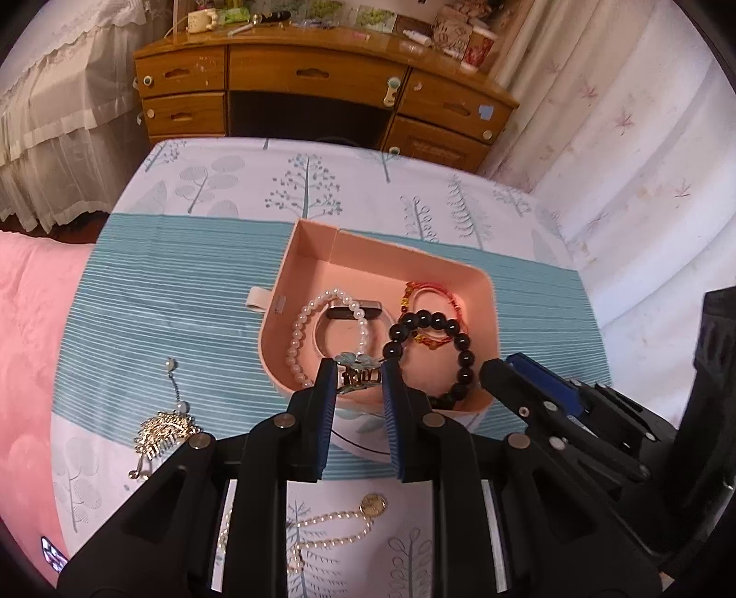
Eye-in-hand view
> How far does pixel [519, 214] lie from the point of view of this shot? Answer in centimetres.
Estimated at 39.1cm.
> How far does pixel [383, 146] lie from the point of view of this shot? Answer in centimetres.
Estimated at 81.8cm.
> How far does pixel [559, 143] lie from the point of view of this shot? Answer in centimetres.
Estimated at 51.0cm.
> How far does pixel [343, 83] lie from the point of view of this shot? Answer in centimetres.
Estimated at 62.5cm.
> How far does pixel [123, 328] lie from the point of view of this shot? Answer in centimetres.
Estimated at 18.2cm.
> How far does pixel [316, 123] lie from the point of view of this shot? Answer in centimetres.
Estimated at 74.0cm.
